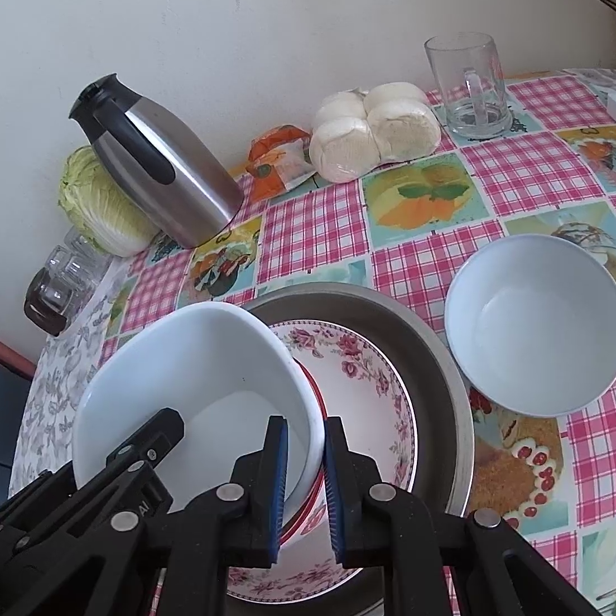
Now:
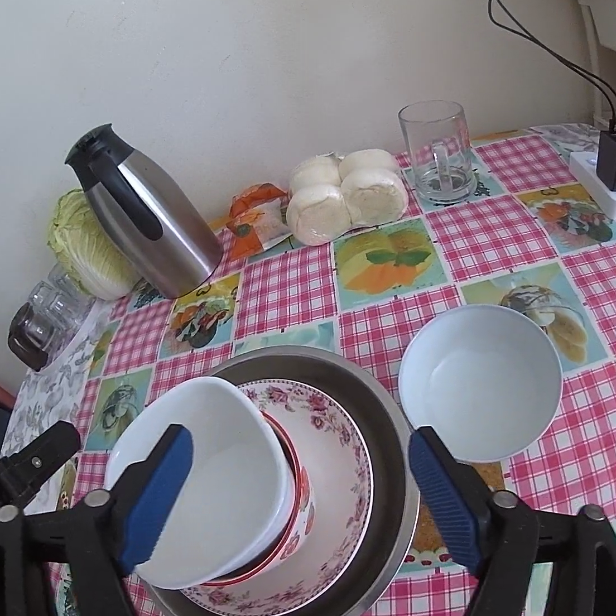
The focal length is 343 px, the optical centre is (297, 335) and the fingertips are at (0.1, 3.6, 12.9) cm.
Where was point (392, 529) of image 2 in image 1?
[440, 496]
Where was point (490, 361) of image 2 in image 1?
[546, 299]
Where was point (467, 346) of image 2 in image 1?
[519, 282]
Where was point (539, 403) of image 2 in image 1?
[604, 349]
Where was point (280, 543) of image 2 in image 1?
[304, 513]
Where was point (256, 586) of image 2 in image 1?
[276, 563]
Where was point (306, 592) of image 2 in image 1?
[334, 573]
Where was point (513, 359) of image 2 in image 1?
[570, 298]
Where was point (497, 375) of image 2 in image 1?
[553, 317]
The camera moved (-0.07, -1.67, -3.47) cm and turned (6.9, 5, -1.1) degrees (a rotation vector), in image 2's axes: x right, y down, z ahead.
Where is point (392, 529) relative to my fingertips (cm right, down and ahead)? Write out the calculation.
Match in image 1: (440, 496)
Lens distortion: too large to triangulate
Depth ≈ 16.5 cm
Right of the camera ≈ 5.3 cm
Down from the camera ≈ 10.9 cm
Offset = (right, down, depth) - fingertips = (5.3, 10.9, 16.5) - (0.1, 3.6, 12.9) = (5.2, 7.3, 3.6) cm
Between the fingers? no
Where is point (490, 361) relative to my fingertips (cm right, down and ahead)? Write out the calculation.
Match in image 1: (546, 299)
Lens distortion: too large to triangulate
Depth ≈ 22.9 cm
Right of the camera ≈ 14.6 cm
Down from the camera ≈ 1.9 cm
Offset = (right, down, depth) - fingertips = (14.6, 1.9, 22.9) - (0.1, 3.6, 12.9) = (14.5, -1.7, 10.0) cm
Between the fingers? no
